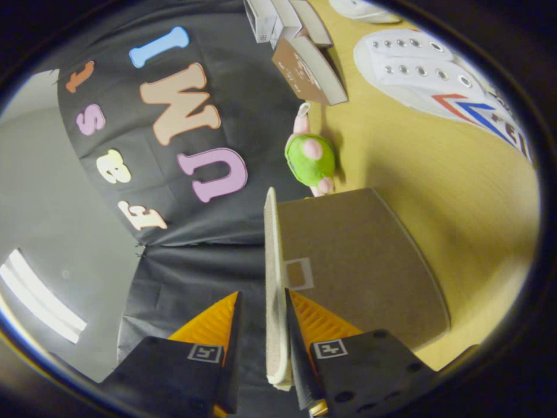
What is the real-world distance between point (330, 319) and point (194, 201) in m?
1.087

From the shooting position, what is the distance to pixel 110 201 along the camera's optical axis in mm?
1008

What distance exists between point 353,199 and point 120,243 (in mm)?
1802

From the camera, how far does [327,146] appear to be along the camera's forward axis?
0.401 meters

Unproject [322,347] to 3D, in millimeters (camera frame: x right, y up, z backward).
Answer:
(20, -66, -59)

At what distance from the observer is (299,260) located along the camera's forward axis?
0.185m

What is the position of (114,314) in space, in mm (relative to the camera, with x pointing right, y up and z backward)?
(-1257, -931, -850)

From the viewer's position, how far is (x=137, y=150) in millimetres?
782

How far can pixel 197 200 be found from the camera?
3.395 feet

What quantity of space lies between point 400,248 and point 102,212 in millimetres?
1754

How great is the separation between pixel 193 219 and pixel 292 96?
0.978 m

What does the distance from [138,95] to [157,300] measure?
4.419ft

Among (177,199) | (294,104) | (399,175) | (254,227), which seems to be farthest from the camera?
(254,227)

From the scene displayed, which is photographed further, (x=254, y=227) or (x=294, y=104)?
(x=254, y=227)

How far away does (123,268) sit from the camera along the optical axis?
1.191 meters

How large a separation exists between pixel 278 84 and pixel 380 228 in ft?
2.456

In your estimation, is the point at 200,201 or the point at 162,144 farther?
the point at 200,201

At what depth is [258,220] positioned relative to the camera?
1138 millimetres

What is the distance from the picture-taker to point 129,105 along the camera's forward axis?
59.2 centimetres

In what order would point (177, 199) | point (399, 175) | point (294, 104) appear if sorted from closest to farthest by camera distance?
point (399, 175) → point (294, 104) → point (177, 199)

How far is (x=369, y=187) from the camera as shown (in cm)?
30.0

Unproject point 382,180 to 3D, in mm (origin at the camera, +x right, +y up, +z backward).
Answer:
(155, 49, -257)

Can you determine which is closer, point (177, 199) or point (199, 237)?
point (177, 199)
